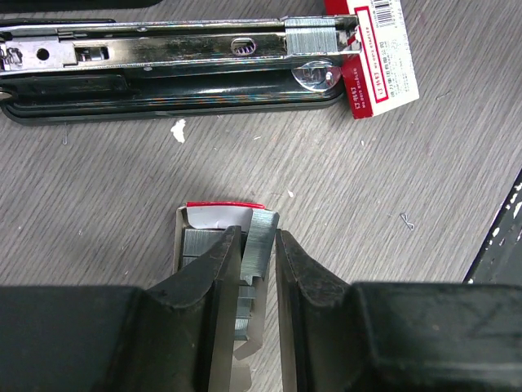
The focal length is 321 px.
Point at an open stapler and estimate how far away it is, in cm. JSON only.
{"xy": [164, 49], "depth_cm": 11.8}
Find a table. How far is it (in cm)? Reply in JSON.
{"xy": [367, 188], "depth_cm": 17.6}
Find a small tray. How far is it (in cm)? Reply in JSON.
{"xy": [180, 240], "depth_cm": 14.8}
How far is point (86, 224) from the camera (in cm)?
14.1
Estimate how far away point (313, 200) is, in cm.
16.9
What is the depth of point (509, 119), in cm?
20.0
